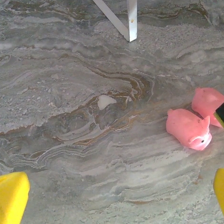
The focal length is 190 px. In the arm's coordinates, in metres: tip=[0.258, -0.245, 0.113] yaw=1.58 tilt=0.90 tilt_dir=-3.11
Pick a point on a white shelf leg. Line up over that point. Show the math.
White shelf leg: at (130, 18)
Where the gripper would land: (123, 190)
Error right in the picture ≈ 0.013 m
Error up in the picture ≈ 0.183 m
Picture right, in the arm's axes = (cos(yaw), sin(yaw)) = (cos(1.58), sin(1.58)) = (-0.009, 1.000)
Picture up, in the arm's axes = (-sin(yaw), cos(yaw)) = (-1.000, -0.009)
Move = error right × picture right + error up × picture up = 0.013 × (-0.009, 1.000) + 0.183 × (-1.000, -0.009) = (-0.183, 0.011) m
Target = tip + move = (0.258, -0.245) + (-0.183, 0.011) = (0.075, -0.234) m
Length of the move = √((-0.183)² + 0.011²) = 0.183 m
Already lined up (within 0.02 m)? 0.183 ≥ 0.02, so no
